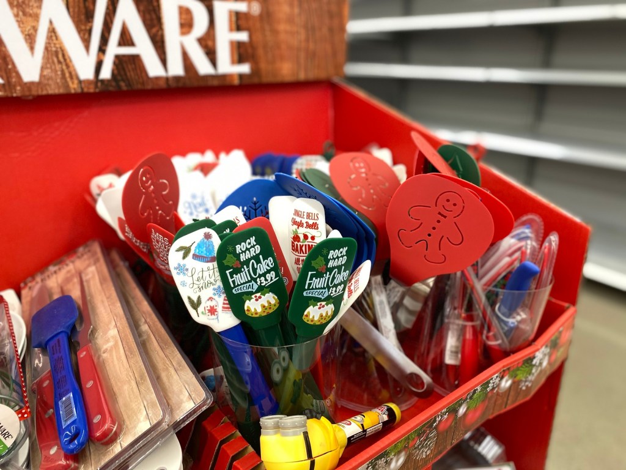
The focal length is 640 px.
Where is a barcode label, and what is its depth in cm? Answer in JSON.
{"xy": [453, 344], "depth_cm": 70.8}
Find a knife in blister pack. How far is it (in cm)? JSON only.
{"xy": [90, 371], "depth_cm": 56.6}
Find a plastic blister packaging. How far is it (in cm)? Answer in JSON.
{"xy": [162, 353], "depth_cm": 60.0}
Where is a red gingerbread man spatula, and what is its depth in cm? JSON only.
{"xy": [435, 228], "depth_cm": 61.5}
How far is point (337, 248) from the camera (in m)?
0.52
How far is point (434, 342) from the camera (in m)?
0.73
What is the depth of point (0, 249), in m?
0.79
